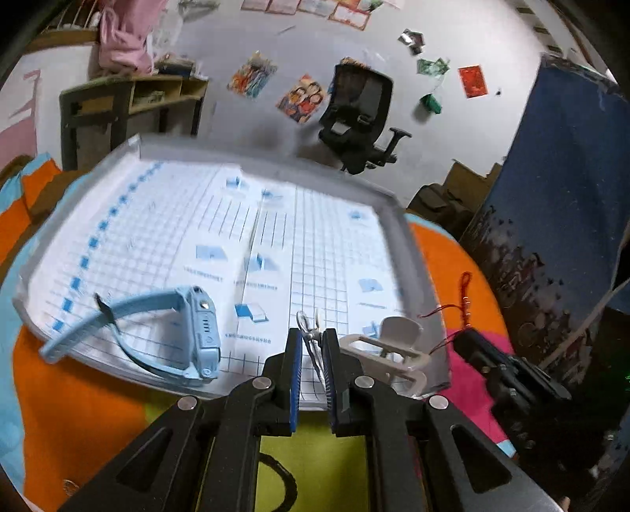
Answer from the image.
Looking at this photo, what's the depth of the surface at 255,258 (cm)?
19.6 cm.

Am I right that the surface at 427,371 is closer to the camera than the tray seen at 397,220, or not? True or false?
True.

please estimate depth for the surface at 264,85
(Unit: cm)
142.2 cm.

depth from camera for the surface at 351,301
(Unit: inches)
8.0 in.

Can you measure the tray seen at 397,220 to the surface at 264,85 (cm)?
185.3 cm.

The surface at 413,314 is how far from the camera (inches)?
8.2 in.

